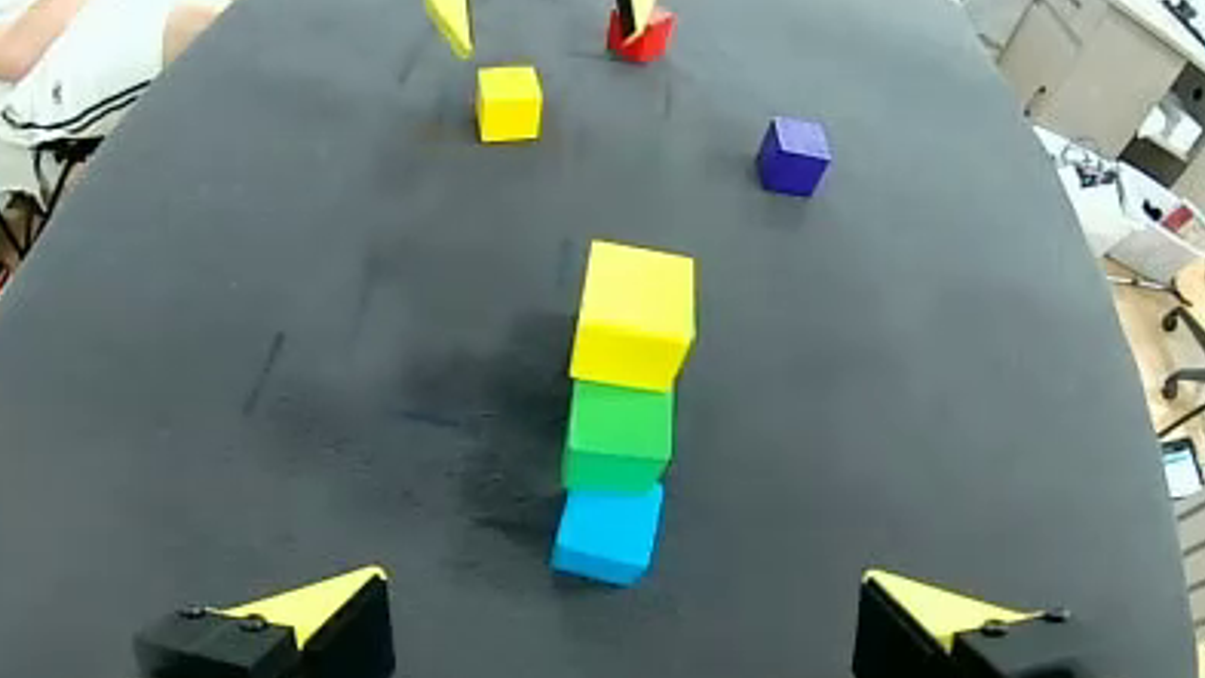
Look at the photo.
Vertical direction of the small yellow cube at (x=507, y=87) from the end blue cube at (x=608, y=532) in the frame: up
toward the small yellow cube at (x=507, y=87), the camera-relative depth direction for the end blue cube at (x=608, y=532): farther
